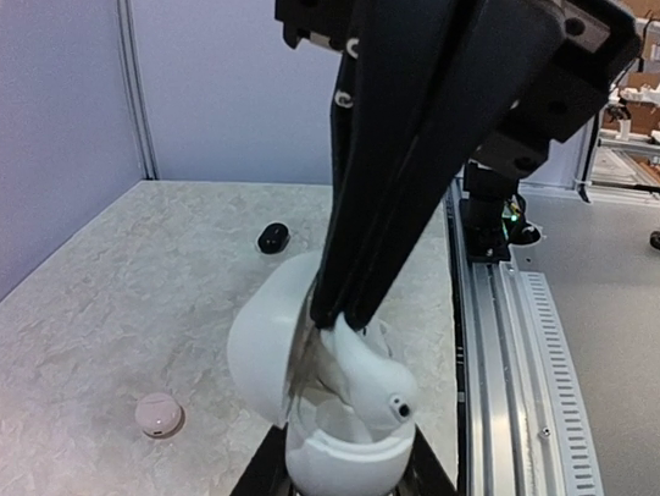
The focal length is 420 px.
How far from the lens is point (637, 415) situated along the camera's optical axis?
0.340 meters

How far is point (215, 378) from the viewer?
43.9cm

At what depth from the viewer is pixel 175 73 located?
849 millimetres

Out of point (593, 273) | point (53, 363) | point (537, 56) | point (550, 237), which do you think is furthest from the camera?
point (550, 237)

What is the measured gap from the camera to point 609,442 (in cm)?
32.2

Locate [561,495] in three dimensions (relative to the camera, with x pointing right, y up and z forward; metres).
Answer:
(0.205, -0.226, 0.289)

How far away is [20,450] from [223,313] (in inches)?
12.38

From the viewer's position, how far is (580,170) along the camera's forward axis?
2.514 feet

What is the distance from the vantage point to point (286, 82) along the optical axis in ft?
2.664

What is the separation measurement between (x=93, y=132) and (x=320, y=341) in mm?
901

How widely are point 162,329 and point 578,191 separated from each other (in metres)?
0.837

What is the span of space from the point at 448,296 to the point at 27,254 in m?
0.720

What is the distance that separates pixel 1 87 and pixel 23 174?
0.161 m

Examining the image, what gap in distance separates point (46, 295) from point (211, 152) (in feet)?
1.685

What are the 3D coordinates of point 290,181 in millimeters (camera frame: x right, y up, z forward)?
(-89, 151, 934)

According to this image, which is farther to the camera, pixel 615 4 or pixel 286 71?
pixel 286 71

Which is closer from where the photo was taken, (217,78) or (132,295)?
(132,295)

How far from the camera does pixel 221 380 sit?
1.434ft

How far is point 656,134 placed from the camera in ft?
3.420

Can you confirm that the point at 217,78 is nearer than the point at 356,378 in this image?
No

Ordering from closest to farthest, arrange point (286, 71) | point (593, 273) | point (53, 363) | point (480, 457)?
1. point (480, 457)
2. point (53, 363)
3. point (593, 273)
4. point (286, 71)

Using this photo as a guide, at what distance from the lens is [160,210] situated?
79.3cm

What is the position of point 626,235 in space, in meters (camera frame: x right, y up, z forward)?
(0.551, 0.017, 0.638)
